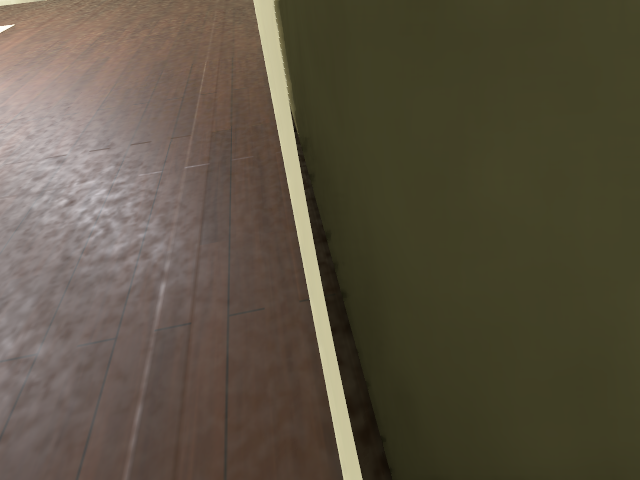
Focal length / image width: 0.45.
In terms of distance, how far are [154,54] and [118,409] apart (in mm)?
2985

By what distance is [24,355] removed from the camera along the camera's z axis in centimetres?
87.5

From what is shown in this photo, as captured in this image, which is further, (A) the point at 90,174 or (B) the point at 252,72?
(B) the point at 252,72

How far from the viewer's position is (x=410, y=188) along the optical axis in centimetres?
25.6

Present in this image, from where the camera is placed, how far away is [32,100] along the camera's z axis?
216.7 centimetres

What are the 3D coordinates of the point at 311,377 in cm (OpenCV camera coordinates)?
(-2.2, 35.4, 77.9)

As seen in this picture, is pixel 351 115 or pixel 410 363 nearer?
pixel 410 363

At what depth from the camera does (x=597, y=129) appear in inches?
3.83

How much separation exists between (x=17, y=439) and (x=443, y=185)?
1.10 metres

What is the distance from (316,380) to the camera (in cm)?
77.3

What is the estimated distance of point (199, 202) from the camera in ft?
4.19

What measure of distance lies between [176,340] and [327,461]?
517 mm

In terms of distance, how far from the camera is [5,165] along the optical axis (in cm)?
159.2

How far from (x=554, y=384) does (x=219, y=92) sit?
2.30 meters

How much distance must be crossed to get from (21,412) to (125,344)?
0.26m

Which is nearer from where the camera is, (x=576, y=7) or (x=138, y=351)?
(x=576, y=7)

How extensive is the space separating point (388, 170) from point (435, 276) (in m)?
0.12

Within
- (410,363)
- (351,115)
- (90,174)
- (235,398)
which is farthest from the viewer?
(90,174)

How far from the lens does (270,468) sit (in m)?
0.66

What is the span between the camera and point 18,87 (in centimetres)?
236.7

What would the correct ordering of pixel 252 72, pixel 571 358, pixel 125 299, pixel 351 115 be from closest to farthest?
pixel 571 358
pixel 351 115
pixel 125 299
pixel 252 72

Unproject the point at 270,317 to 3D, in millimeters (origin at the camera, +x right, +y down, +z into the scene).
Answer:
(-147, 231, 900)

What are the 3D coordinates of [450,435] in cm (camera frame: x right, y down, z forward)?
(11.6, 17.4, 27.0)
